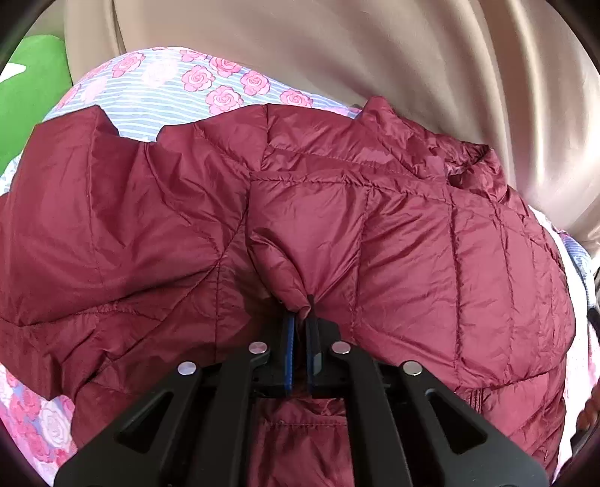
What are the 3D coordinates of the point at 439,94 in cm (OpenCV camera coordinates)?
(15.2, -16.2, 17.4)

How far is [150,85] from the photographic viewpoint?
0.477 feet

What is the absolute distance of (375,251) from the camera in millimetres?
113

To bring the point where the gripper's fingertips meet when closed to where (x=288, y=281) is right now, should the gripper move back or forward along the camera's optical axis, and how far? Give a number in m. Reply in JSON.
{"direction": "back", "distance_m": 0.037}

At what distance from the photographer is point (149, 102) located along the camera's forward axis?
0.481ft

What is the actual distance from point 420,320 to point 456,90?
0.239 meters

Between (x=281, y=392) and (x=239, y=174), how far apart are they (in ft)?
0.344

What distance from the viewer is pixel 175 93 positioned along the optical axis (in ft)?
0.518

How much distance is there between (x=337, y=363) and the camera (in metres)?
0.071

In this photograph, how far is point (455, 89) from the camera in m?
0.161

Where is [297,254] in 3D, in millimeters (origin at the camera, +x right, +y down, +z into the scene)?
(0, 4, 102)

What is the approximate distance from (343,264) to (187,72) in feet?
0.757

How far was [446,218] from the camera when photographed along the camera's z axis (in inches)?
5.32

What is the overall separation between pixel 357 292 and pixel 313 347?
37 millimetres

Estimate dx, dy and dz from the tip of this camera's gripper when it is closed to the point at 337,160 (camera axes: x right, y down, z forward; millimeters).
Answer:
(24, -87, 4)

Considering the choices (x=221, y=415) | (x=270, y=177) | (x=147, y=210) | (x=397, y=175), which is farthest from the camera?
(x=397, y=175)

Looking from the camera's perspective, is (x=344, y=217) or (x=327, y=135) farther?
(x=327, y=135)

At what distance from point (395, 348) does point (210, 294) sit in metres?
0.088

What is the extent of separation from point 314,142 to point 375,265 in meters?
0.085

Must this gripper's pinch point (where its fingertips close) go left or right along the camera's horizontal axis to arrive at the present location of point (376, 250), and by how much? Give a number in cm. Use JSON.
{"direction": "right", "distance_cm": 4.0}

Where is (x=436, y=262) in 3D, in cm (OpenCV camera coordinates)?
(8.0, 1.0, 11.7)

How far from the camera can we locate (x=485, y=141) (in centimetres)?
20.4

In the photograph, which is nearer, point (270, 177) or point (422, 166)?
point (270, 177)

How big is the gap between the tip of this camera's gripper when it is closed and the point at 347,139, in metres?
0.114

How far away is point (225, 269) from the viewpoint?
0.101 m

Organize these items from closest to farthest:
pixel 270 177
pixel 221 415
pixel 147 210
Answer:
1. pixel 221 415
2. pixel 147 210
3. pixel 270 177

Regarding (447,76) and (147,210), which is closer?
(147,210)
